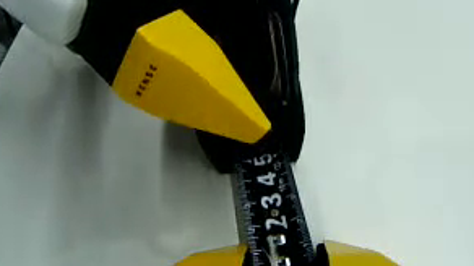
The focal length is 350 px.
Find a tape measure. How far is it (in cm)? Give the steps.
Position in the image: (270, 216)
Edge pixels: (239, 228), (302, 210)
Span in pixels = sqrt((302 - 239)^2 + (228 - 210)^2) = 66 px
Physical span: about 2.3 cm
Depth = focal length * physical span / span in pixels = 350 * 2.3 / 66 = 12.2 cm
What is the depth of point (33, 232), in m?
0.127
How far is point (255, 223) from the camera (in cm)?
11.6
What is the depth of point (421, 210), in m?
0.128
